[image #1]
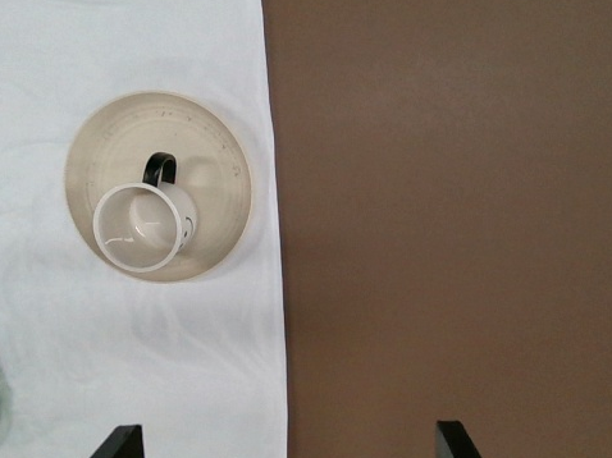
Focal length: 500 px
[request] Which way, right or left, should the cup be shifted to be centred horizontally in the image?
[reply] right
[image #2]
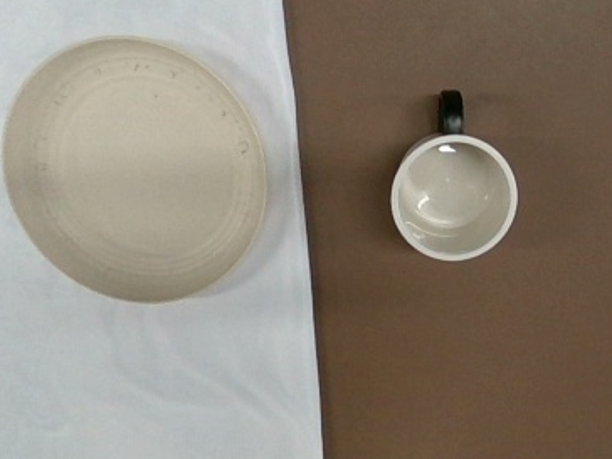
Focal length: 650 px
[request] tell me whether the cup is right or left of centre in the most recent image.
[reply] right
